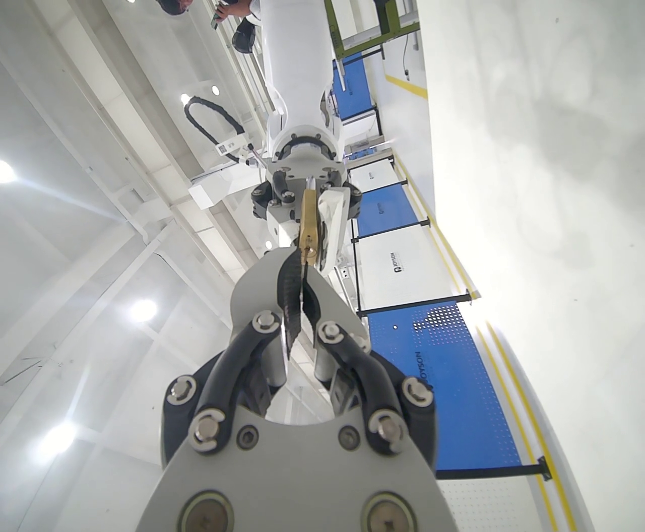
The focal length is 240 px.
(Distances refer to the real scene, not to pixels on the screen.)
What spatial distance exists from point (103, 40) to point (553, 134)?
15.569 feet

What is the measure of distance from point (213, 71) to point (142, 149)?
253.5 centimetres

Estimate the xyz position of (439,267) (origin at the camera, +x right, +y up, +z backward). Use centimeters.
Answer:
(159.9, 1.5, -282.1)

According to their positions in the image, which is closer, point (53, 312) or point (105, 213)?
point (53, 312)

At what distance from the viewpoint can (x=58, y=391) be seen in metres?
1.98

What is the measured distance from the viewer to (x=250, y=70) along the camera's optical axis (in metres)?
4.57

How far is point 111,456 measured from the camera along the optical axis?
7.394 ft

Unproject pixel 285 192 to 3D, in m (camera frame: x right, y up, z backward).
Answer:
(-0.014, 0.054, -0.173)

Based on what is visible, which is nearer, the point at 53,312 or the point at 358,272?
the point at 53,312

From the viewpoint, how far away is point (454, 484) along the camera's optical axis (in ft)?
4.72

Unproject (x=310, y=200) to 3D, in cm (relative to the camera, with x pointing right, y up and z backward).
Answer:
(0.3, 4.1, -14.7)

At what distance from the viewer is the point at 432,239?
10.408 ft

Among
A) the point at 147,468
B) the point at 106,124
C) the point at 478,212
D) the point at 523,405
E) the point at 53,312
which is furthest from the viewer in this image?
the point at 106,124

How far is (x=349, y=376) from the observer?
0.243ft

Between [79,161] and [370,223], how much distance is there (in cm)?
381.7

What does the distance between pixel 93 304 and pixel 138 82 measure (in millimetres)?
3151

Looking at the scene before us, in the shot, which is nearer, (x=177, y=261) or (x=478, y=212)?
(x=478, y=212)

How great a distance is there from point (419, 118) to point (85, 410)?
15.528 feet

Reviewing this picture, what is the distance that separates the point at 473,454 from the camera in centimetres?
152.6

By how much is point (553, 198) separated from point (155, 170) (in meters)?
4.16

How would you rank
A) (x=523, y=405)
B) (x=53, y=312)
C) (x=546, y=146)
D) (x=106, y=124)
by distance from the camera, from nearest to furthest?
1. (x=546, y=146)
2. (x=523, y=405)
3. (x=53, y=312)
4. (x=106, y=124)

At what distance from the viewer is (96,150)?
2.75m

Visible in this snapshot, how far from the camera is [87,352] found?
225.9 cm
